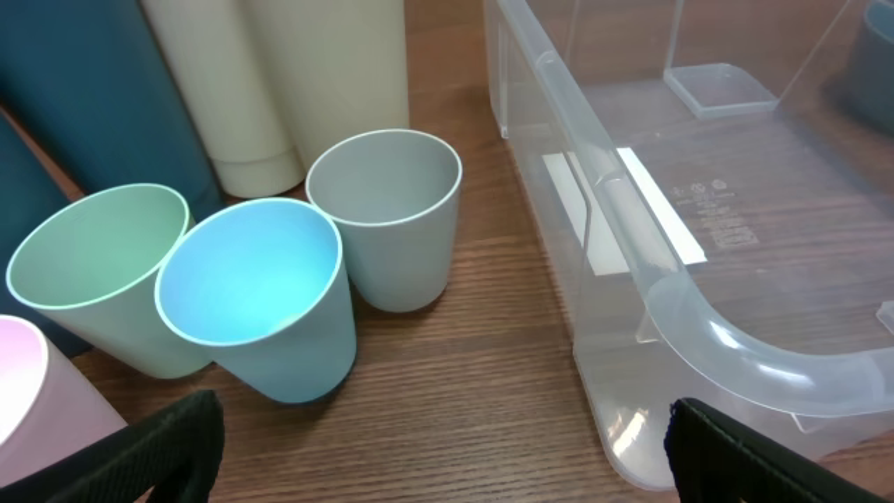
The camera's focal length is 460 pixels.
Would the blue bowl at (253, 295) be cut away before the middle if you cropped the photo bit by bit from its right side? No.
From which side should air be blown at the container at (706, 169) to move it toward the photo's middle, right or left? Right.
